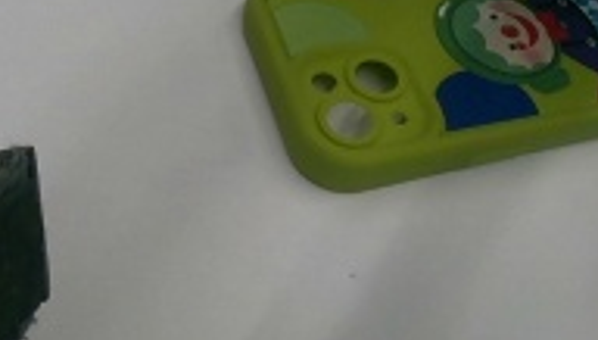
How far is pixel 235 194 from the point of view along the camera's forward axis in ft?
0.578

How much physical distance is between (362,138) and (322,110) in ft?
0.043

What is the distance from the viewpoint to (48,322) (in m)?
0.152

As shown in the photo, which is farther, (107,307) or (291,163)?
(291,163)

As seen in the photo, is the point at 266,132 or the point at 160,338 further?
the point at 266,132

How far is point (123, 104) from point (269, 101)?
41 mm

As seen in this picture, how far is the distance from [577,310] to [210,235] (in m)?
0.094

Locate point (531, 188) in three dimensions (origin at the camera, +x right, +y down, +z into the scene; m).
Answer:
(0.065, 0.005, 0.189)

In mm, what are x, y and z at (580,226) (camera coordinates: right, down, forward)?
(77, 15, 185)

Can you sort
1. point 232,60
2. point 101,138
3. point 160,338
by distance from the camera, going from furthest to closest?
point 232,60, point 101,138, point 160,338

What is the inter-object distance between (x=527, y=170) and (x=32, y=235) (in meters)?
0.146

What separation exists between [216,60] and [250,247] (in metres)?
0.061

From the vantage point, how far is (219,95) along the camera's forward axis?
0.634 ft

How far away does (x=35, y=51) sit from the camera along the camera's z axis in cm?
19.3

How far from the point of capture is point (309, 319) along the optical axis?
0.527 feet

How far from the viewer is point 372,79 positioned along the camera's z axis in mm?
190

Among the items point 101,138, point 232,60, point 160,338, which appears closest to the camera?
point 160,338

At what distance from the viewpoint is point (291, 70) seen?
0.609 feet

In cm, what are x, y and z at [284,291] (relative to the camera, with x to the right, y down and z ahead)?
(-0.3, 2.9, 16.4)

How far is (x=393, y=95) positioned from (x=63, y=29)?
99 mm

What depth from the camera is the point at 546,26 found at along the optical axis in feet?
0.693

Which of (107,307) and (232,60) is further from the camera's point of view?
(232,60)

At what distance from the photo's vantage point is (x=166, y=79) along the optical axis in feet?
0.635
